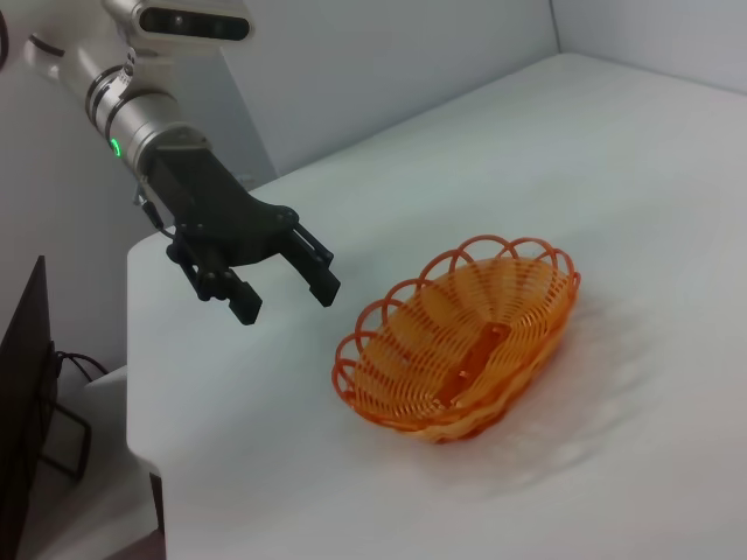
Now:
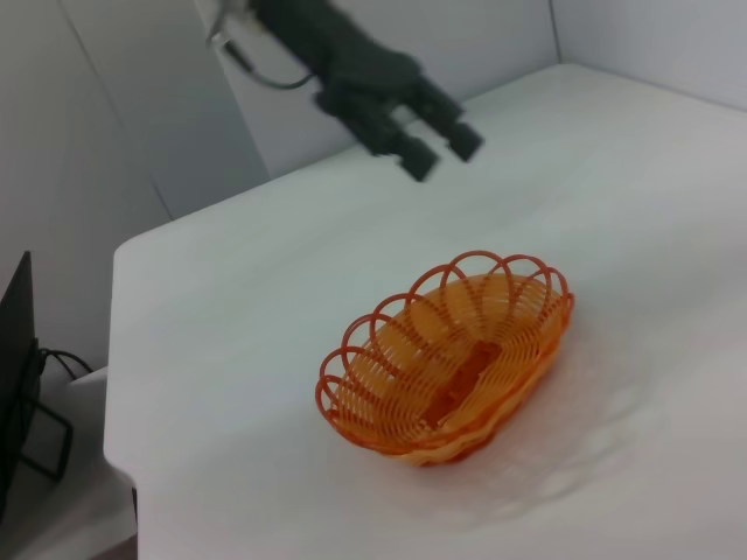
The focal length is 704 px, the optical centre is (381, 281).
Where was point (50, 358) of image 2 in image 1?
[66, 361]
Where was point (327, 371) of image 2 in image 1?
[342, 355]
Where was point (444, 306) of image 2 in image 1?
[453, 290]
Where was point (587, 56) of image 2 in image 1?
[587, 46]
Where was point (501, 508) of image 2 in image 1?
[515, 479]
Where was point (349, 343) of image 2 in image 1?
[362, 328]
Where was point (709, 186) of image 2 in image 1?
[710, 166]
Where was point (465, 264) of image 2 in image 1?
[472, 248]
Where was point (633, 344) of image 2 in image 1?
[639, 320]
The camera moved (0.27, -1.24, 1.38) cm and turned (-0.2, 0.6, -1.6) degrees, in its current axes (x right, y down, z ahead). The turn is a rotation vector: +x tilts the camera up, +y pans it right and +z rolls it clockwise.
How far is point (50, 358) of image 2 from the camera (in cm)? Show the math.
Same point in image 1: (66, 361)
Lens distortion: small
Without the rotation = (66, 361) rotated by (0.2, -0.6, 1.6) degrees = (55, 350)
Parallax in y = 350 - 358 = -8 px, too small to triangulate
Estimated depth ≈ 129.6 cm
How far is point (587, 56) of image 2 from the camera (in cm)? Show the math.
Same point in image 1: (587, 46)
Lens distortion: small
Without the rotation = (587, 46) rotated by (0.2, -0.6, 1.6) degrees = (586, 50)
Parallax in y = 50 - 56 = -6 px, too small to triangulate
Estimated depth ≈ 93.1 cm
